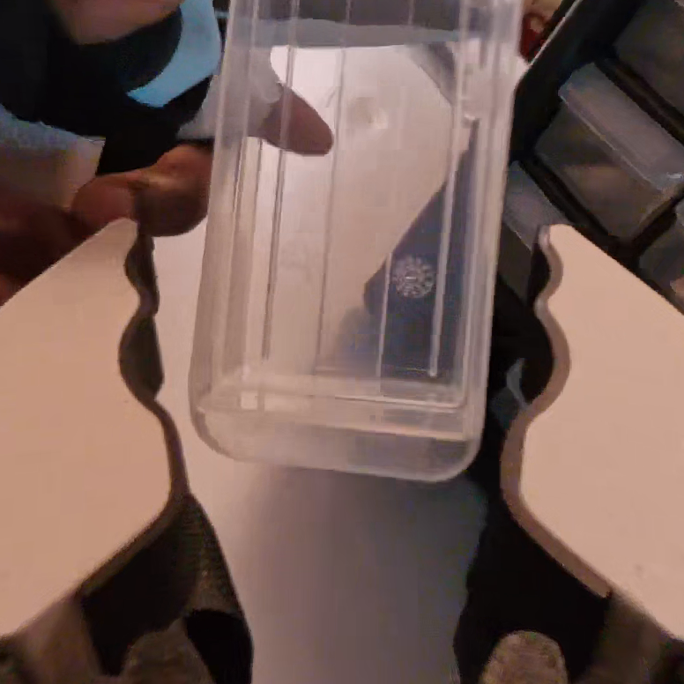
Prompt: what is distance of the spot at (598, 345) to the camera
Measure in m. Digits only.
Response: 0.096

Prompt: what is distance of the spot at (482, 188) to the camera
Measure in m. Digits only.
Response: 0.130

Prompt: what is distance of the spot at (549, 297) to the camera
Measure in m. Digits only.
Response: 0.104

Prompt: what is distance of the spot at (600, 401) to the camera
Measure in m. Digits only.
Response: 0.087

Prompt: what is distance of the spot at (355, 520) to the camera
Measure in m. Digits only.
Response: 0.271

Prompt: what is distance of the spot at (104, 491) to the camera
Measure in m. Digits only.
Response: 0.076

